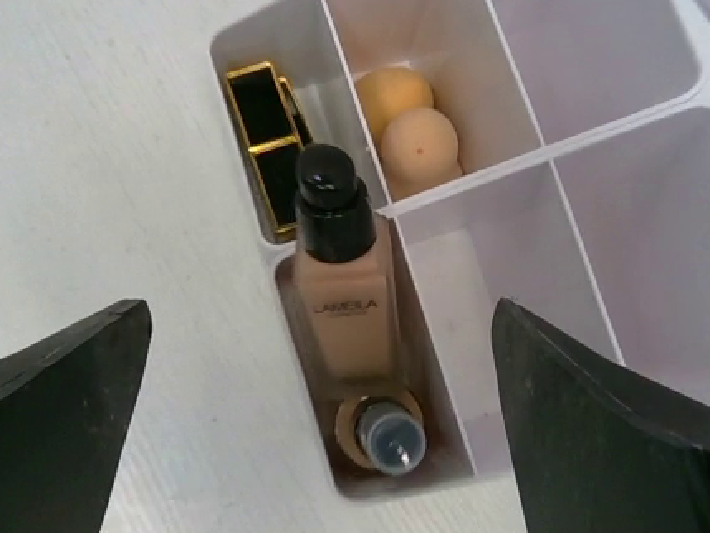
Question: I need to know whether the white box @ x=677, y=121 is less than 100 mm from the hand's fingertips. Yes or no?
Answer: No

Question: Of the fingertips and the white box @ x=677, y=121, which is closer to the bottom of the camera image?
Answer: The fingertips are closer to the bottom edge than the white box @ x=677, y=121.

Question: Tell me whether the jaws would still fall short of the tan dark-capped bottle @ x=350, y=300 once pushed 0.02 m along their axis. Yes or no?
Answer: Yes

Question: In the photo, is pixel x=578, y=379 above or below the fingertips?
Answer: In the photo, pixel x=578, y=379 is below the fingertips.

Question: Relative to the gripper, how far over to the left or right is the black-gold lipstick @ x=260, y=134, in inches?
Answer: Estimate: 1.2 in left.

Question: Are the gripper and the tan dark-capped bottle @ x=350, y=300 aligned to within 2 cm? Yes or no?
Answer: No

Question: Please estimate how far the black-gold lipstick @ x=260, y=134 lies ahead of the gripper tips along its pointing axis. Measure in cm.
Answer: That'd be 12.6 cm.

